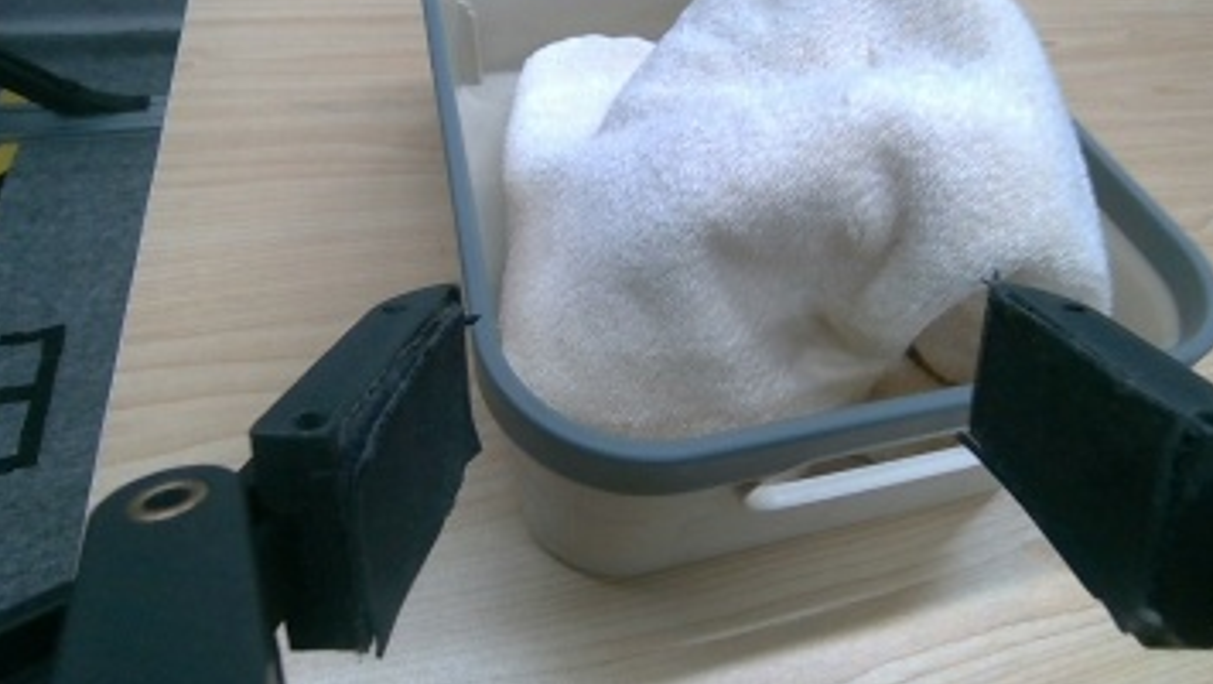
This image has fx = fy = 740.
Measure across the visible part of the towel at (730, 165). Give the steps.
Physical size ≈ 15.5 cm
Edges: (507, 212), (1059, 98)
Size in the image = √((1059 - 507)² + (212 - 98)²) = 564 px
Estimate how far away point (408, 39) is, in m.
0.372
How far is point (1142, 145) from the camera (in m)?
0.397
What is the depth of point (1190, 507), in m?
0.068
